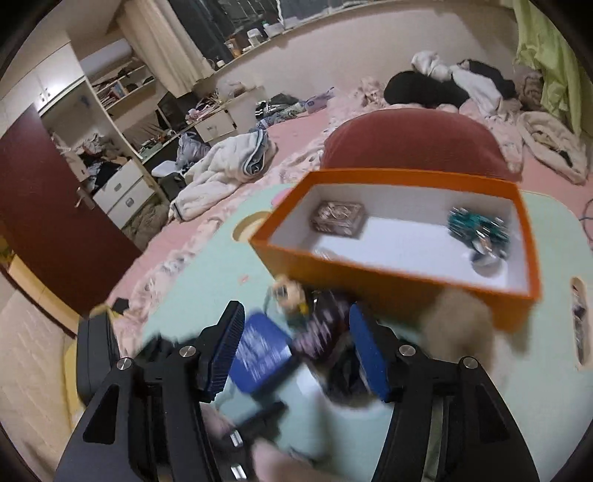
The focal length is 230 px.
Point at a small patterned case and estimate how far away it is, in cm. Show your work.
Pixel: (337, 218)
Edges: (336, 235), (340, 201)
Apparent size = √((340 − 336)² + (235 − 201)²) = 34 px
True size ≈ 4.2 cm
Distance = focal length × true size ÷ apparent size = 230 × 4.2 ÷ 34 = 28.4 cm
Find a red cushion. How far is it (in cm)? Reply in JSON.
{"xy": [411, 140], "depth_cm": 27.8}
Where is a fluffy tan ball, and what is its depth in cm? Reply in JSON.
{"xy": [460, 319], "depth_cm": 8.6}
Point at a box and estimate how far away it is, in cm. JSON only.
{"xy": [400, 274], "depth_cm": 12.3}
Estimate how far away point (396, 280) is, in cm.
12.7
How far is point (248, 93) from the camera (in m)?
1.295
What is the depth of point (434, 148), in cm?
26.0
